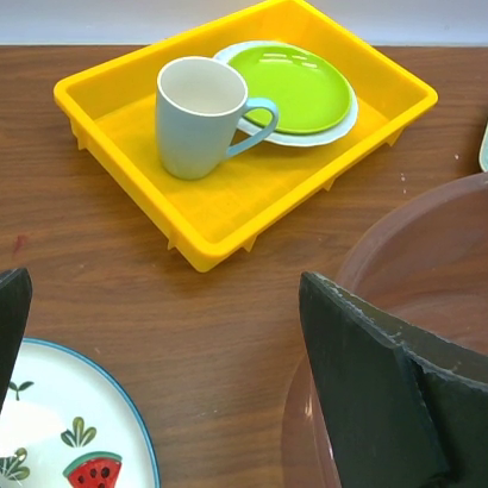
- Is the yellow tray at (211, 217) found on the right side of the jaws from the camera's view?
- yes
- how much to nudge the hand left or right for the watermelon motif at (98, 469)
- Roughly 1.9 inches left.
- how far left or right do the fingers have to go to be in line with the white blue-rimmed plate at (79, 431)
- Should be 2.5 inches left.
- How far forward along the approach axis does the yellow tray at (211, 217) sit relative to the gripper's fingertips?
- 8.7 inches in the pointing direction.
- How far forward along the approach axis does the white blue-rimmed plate at (79, 431) sit relative to the gripper's fingertips?
- Approx. 0.4 inches.
